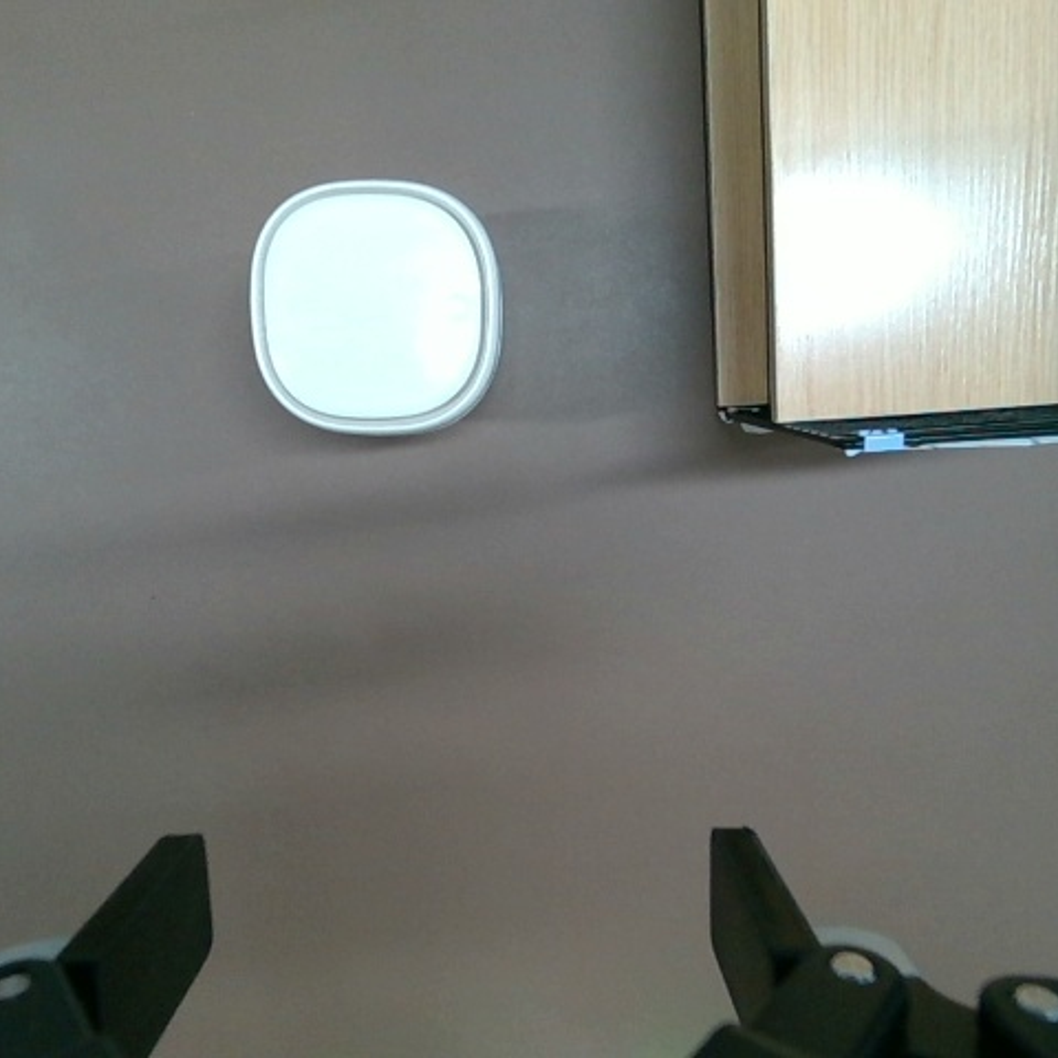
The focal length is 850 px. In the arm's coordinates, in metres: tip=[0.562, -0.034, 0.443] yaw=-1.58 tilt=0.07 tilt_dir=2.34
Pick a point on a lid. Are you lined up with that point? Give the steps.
Lid: at (375, 287)
Spot straight below the gripper: (542, 492)
Error right in the picture ≈ -0.081 m
Error up in the picture ≈ 0.127 m
Picture right, in the arm's axes = (cos(yaw), sin(yaw)) = (cos(-1.58), sin(-1.58)) = (-0.009, -1.000)
Picture up, in the arm's axes = (-sin(yaw), cos(yaw)) = (1.000, -0.009)
Move = error right × picture right + error up × picture up = -0.081 × (-0.009, -1.000) + 0.127 × (1.000, -0.009) = (0.128, 0.080) m
New position = tip + move = (0.562, -0.034) + (0.128, 0.080) = (0.690, 0.046) m
Length of the move = √(0.128² + 0.080²) = 0.151 m
Lined up (within 0.02 m)? 0.151 ≥ 0.02, so no
